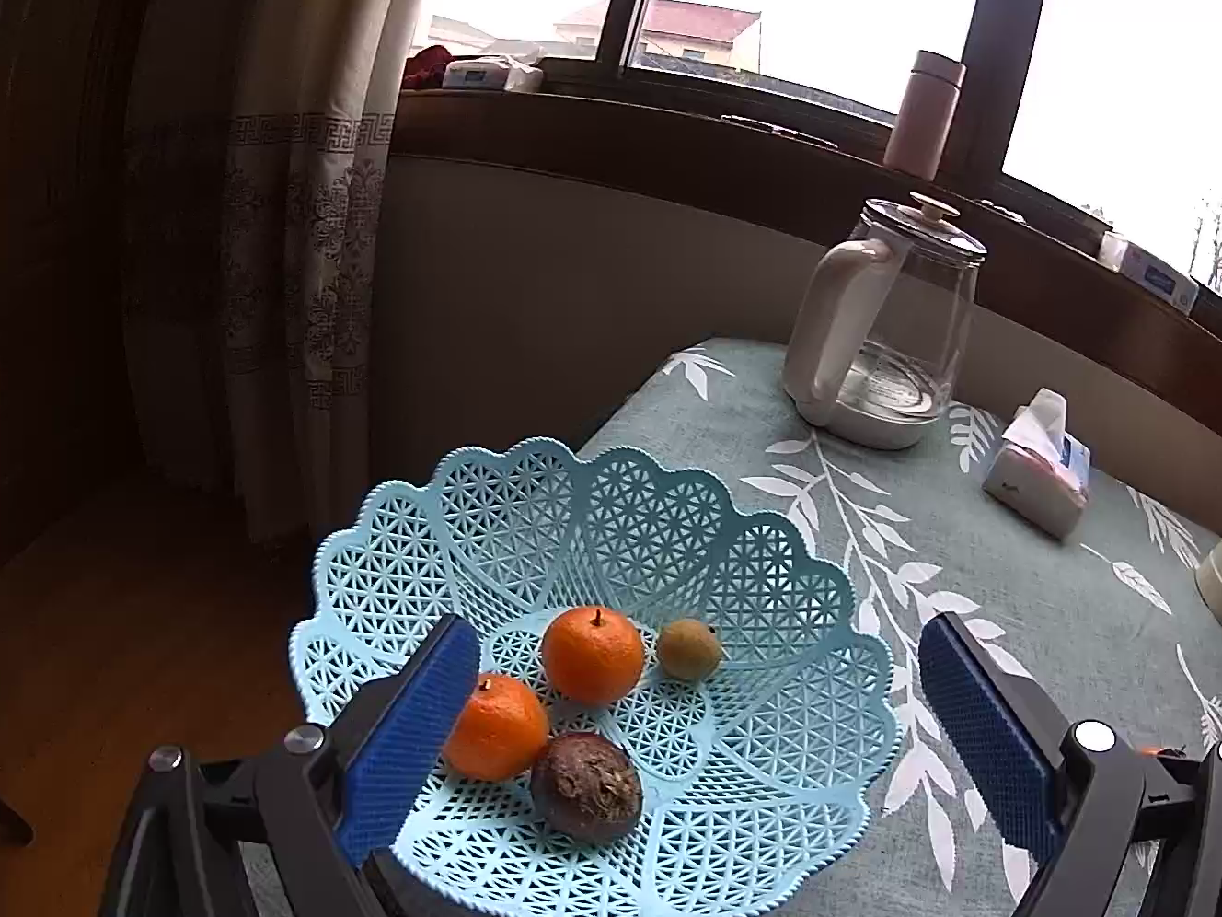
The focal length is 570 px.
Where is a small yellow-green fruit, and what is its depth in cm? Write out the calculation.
Location: (692, 651)
Edge pixels: (674, 620), (703, 678)
Span in pixels = sqrt((703 - 674)**2 + (678 - 620)**2) = 65 px
Physical span ~ 2.8 cm
Depth = focal length * physical span / span in pixels = 570 * 2.8 / 65 = 24.6 cm
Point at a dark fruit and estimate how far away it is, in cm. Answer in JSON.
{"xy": [585, 780], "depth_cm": 15.6}
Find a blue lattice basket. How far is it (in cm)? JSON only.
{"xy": [758, 760], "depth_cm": 20.1}
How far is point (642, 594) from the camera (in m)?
0.267
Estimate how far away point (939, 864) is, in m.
0.182
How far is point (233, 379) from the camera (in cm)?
75.6
